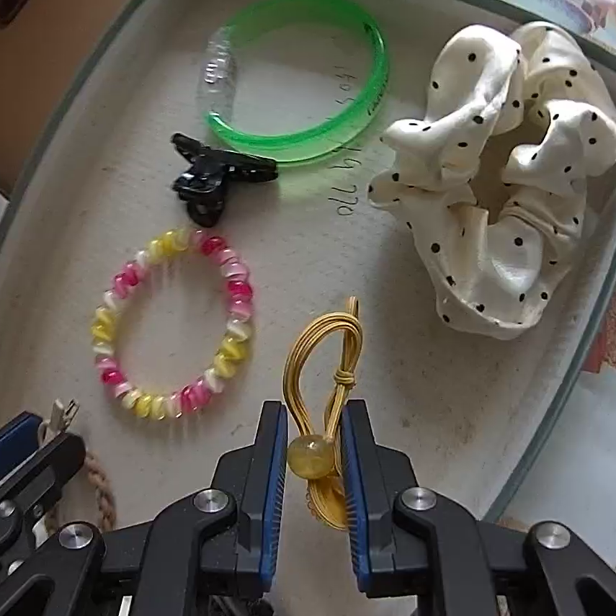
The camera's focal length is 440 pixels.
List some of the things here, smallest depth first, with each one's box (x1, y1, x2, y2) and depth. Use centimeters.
- black hair claw clip: [171, 133, 278, 228]; 14.6 cm
- colorful beaded bracelet: [91, 228, 253, 420]; 14.9 cm

